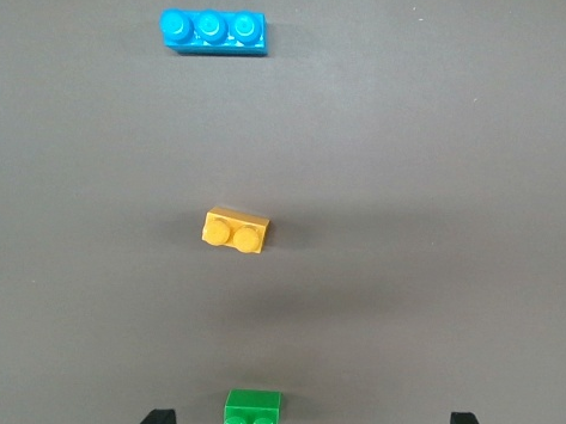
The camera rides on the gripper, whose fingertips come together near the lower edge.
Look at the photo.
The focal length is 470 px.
The move that takes the tool tip to the blue three-stud brick at x=212, y=32, in its own frame, is eleven centimetres to the left, twenty-four centimetres up and twenty-nine centimetres forward.
Along where the gripper points, the separation between its tips and the green two-stud brick at x=251, y=410 is thirty-six centimetres.
In this image, the green two-stud brick at x=251, y=410 sits on the gripper's left.
